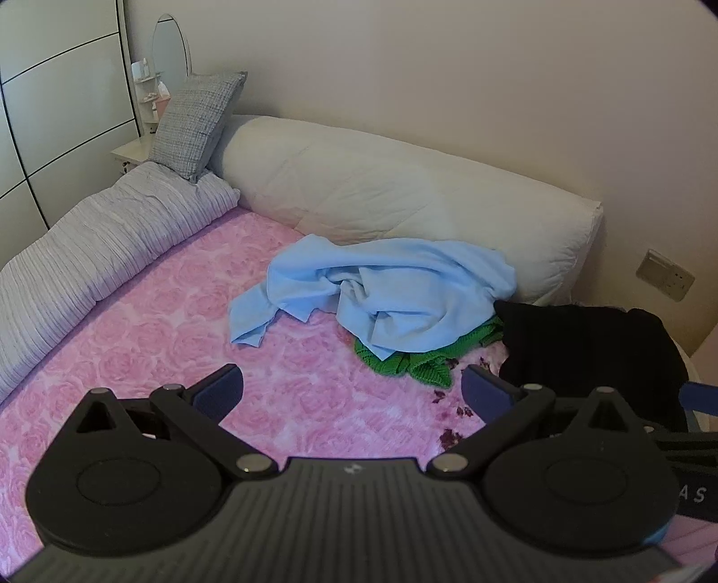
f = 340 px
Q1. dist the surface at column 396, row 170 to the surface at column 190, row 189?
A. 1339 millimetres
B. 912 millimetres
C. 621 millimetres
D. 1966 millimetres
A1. C

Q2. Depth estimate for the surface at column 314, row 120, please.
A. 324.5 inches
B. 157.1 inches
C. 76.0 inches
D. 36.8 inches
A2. D

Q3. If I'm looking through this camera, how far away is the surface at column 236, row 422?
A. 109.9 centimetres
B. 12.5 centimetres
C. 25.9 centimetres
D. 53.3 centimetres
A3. D

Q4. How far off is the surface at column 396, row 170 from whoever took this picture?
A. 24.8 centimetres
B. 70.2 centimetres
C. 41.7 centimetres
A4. B

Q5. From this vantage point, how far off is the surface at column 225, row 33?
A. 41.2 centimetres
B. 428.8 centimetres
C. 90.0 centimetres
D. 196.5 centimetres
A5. C

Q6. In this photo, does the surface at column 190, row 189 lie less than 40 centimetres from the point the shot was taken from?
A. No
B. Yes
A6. A

